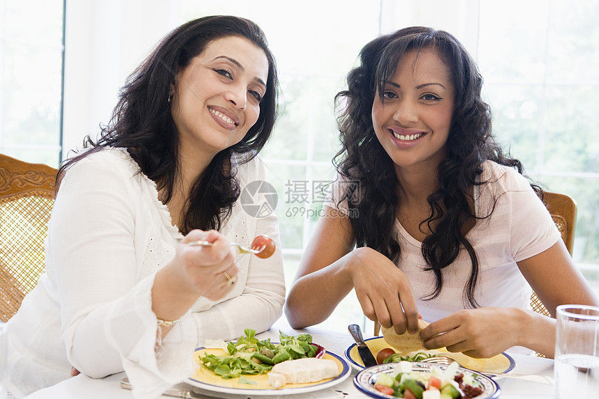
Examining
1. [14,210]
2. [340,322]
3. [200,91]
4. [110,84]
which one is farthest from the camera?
[340,322]

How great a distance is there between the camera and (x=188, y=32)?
4.36 feet

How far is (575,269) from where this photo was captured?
4.52 feet

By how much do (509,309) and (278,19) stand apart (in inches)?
83.4

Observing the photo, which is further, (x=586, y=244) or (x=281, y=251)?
(x=586, y=244)

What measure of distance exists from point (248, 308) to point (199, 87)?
548 millimetres

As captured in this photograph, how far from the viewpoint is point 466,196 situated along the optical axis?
1527 millimetres

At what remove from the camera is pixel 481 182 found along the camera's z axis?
4.94 feet

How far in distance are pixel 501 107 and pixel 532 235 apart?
5.11ft

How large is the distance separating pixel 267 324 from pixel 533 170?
1.98m

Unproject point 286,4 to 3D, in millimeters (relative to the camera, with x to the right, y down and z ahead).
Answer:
(-68, -1032, 2791)

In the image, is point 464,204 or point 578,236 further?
point 578,236

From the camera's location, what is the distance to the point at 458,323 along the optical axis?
1.04 meters

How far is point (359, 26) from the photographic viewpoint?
9.38 feet

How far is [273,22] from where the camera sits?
2.79 metres

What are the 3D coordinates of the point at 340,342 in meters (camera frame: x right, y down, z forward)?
(0.09, 0.33, 1.20)

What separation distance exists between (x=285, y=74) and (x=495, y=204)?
1.64m

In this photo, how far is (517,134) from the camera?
277 centimetres

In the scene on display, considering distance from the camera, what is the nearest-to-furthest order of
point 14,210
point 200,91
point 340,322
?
point 200,91
point 14,210
point 340,322

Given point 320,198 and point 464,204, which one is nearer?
point 464,204

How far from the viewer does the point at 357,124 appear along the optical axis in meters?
1.70

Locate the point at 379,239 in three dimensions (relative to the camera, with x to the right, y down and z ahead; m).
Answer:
(0.24, 0.12, 1.59)

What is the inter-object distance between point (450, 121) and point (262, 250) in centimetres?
89
